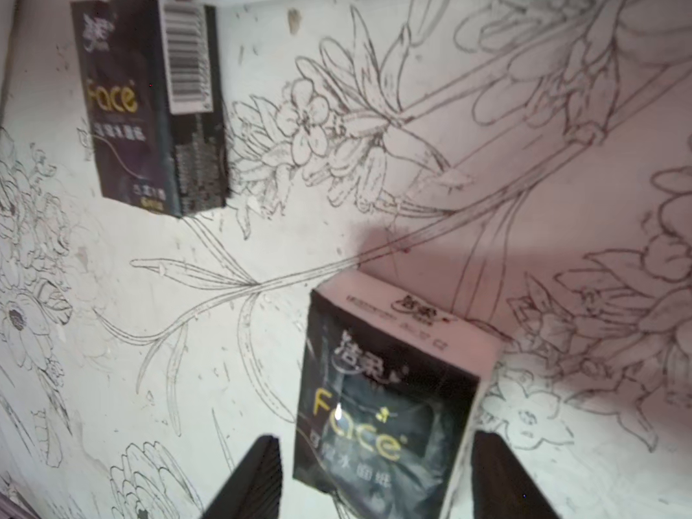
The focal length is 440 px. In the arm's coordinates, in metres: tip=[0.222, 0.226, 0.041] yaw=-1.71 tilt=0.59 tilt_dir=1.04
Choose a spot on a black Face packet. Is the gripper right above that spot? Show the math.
Black Face packet: at (389, 402)
Where the gripper would land: (402, 431)
Error right in the picture ≈ -0.004 m
Error up in the picture ≈ 0.006 m
Picture right, in the arm's axes = (cos(yaw), sin(yaw)) = (cos(-1.71), sin(-1.71)) = (-0.139, -0.990)
Picture up, in the arm's axes = (-sin(yaw), cos(yaw)) = (0.990, -0.139)
Move = error right · picture right + error up · picture up = -0.004 · (-0.139, -0.990) + 0.006 · (0.990, -0.139) = (0.006, 0.003) m
New position = tip + move = (0.222, 0.226) + (0.006, 0.003) = (0.228, 0.229) m
Length of the move = √(0.006² + 0.003²) = 0.007 m
Lined up (within 0.02 m)? 0.007 < 0.02, so yes
